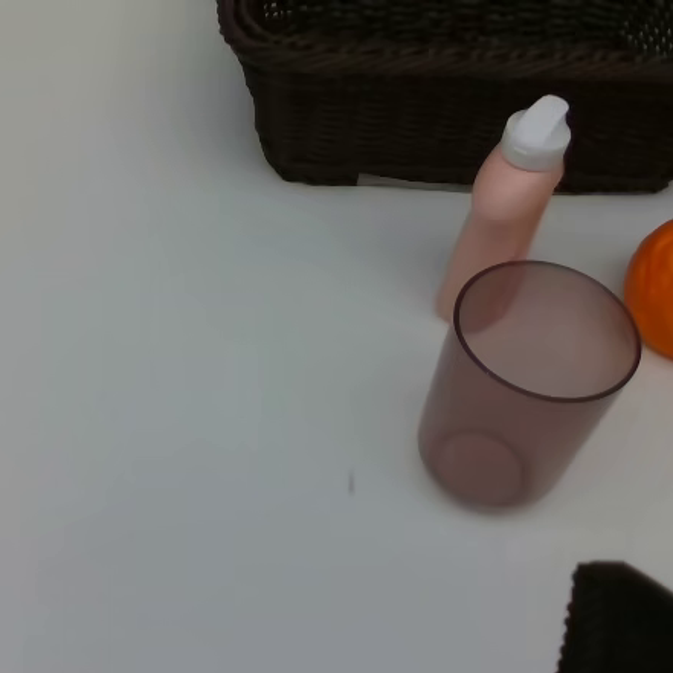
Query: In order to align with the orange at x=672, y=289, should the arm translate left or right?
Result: right
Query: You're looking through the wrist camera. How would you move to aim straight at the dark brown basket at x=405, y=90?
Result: 79 millimetres right, 24 millimetres up
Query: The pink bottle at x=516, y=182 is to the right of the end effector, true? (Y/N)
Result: Y
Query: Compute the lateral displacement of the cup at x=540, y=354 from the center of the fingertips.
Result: 120 millimetres right
